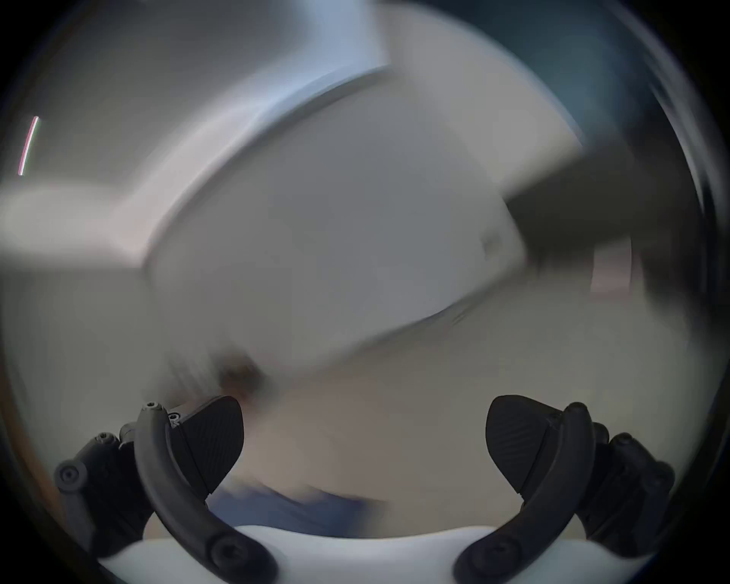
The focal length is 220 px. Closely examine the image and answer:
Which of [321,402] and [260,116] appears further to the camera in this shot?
[260,116]

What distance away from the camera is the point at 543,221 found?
96.4cm

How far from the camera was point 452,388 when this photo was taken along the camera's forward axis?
0.590 m

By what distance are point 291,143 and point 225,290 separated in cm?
126.9

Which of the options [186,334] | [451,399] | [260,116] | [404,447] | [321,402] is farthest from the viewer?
[186,334]

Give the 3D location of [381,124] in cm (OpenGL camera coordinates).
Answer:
(12.6, 127.7, -130.7)

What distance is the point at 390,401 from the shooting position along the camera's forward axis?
26.17 inches

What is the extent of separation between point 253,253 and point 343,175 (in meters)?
0.864

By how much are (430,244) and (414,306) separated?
1.402 feet

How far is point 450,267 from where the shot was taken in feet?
4.496

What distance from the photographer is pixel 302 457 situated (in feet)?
1.636

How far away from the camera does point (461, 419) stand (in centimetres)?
44.9

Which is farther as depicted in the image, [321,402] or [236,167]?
[236,167]

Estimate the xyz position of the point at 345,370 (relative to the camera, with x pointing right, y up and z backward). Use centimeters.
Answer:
(-10.4, -41.6, -111.1)

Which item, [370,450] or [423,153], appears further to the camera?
[423,153]

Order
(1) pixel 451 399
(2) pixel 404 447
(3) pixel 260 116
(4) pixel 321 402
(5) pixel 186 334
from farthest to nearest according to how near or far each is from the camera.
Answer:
(5) pixel 186 334, (3) pixel 260 116, (4) pixel 321 402, (1) pixel 451 399, (2) pixel 404 447

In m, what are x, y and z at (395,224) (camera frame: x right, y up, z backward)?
(0.198, 0.454, -1.371)

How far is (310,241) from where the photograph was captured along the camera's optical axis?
1.416 metres

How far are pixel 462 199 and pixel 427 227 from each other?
0.346 m

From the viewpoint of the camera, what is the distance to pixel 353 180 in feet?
4.470

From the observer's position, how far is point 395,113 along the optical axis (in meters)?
1.289

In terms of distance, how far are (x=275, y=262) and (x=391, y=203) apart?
903mm

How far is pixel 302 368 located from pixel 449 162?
5.987 ft
